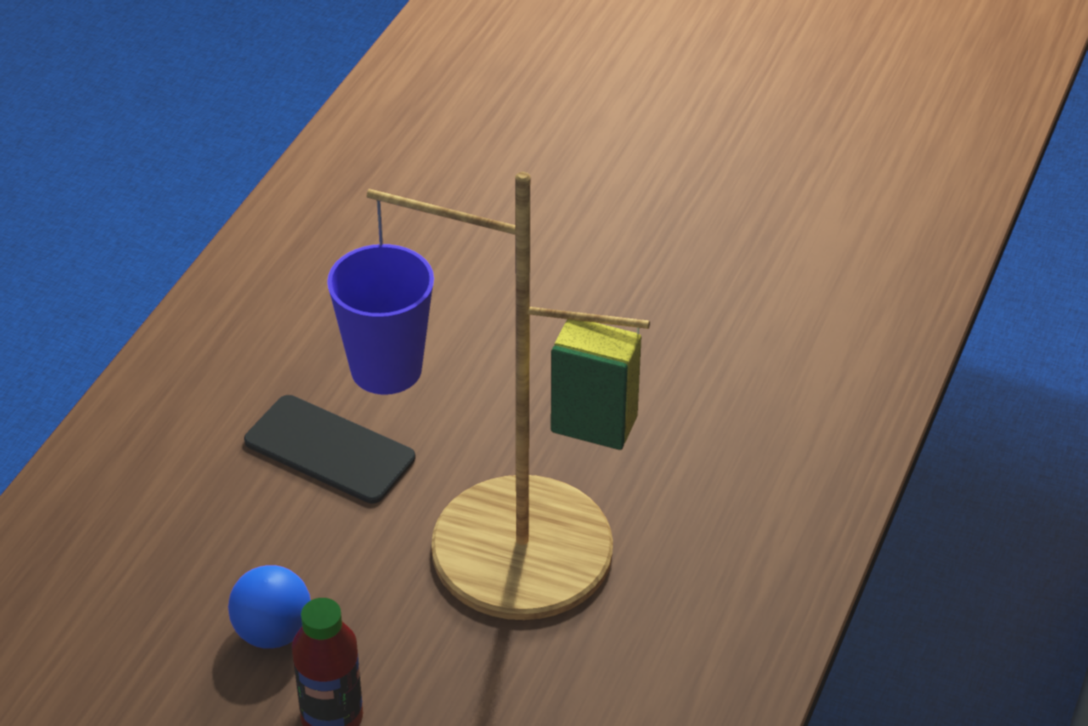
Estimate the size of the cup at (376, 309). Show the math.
Actual size ~ 11.3 cm
Edge pixels: (366, 390), (385, 245)
Apparent size = sqrt((385 - 366)**2 + (390 - 245)**2) = 146 px
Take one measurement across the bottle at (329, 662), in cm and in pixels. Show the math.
Actual size ~ 4.8 cm
Edge pixels: (294, 666), (358, 659)
Apparent size = sqrt((358 - 294)**2 + (666 - 659)**2) = 64 px
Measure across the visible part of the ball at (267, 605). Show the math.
Actual size ~ 6.5 cm
Edge pixels: (255, 645), (279, 567)
Apparent size = sqrt((279 - 255)**2 + (645 - 567)**2) = 82 px
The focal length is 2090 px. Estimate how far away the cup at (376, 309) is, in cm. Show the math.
Depth = focal length * actual size / apparent size = 2090 * 11.3 / 146 = 161.8 cm
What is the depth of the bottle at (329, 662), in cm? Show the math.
Depth = focal length * actual size / apparent size = 2090 * 4.8 / 64 = 156.8 cm
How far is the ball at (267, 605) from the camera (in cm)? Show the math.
Depth = focal length * actual size / apparent size = 2090 * 6.5 / 82 = 165.7 cm
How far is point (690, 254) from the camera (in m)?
2.048
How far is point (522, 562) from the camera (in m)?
1.751
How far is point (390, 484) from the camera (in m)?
1.821
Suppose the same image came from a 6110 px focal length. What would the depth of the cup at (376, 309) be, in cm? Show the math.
Depth = focal length * actual size / apparent size = 6110 * 11.3 / 146 = 472.9 cm
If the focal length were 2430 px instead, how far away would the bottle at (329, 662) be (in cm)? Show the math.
Depth = focal length * actual size / apparent size = 2430 * 4.8 / 64 = 182.2 cm
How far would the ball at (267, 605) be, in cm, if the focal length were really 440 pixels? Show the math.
Depth = focal length * actual size / apparent size = 440 * 6.5 / 82 = 34.9 cm
